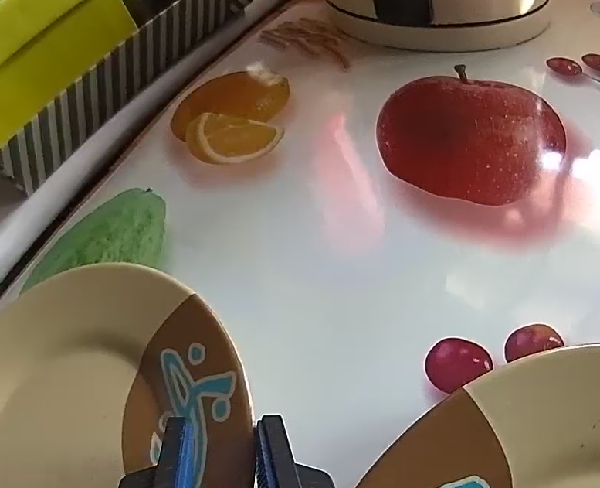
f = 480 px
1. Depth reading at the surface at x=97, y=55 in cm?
30
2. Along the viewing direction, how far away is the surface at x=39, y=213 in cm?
26
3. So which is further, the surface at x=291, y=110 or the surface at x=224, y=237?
surface at x=291, y=110
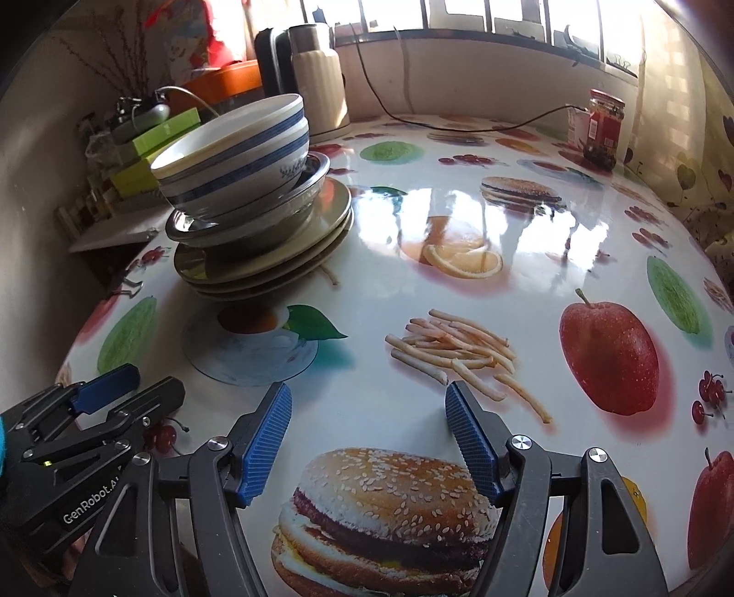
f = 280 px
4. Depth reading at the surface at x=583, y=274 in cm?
16
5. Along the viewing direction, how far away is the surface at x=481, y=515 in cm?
9
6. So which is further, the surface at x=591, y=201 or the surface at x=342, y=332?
surface at x=591, y=201
